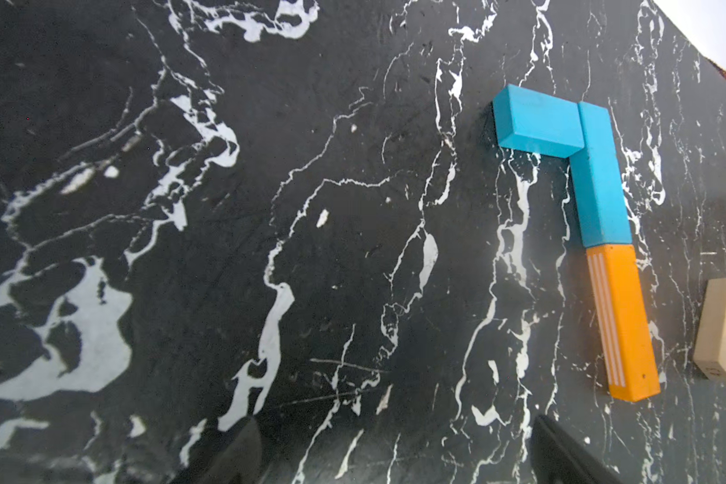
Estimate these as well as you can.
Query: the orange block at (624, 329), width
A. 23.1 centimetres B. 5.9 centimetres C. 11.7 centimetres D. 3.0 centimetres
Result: D
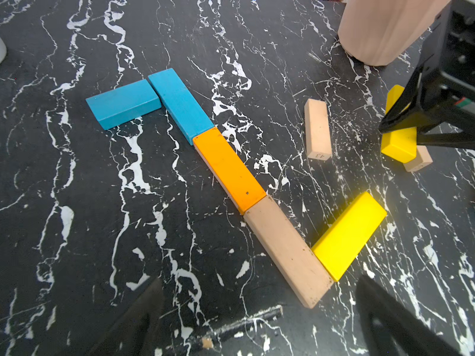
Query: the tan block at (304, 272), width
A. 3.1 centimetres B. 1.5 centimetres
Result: A
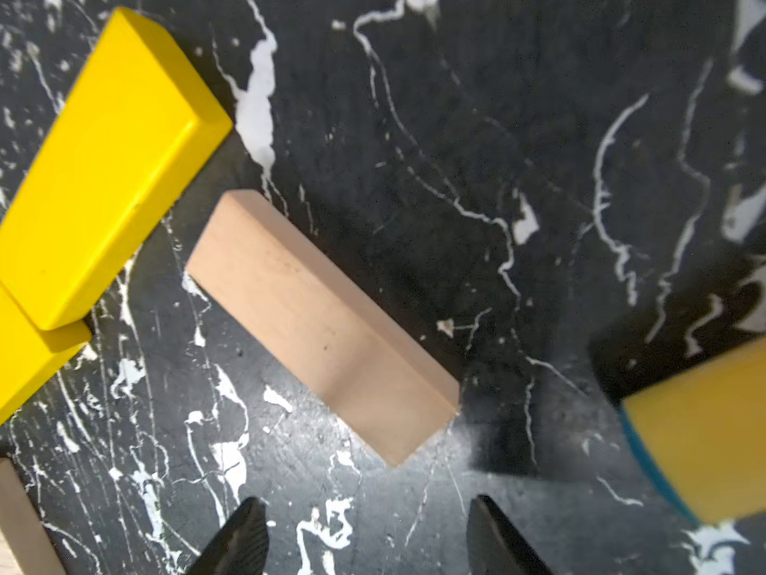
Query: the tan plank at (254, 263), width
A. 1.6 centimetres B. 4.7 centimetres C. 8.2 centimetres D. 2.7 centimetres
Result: D
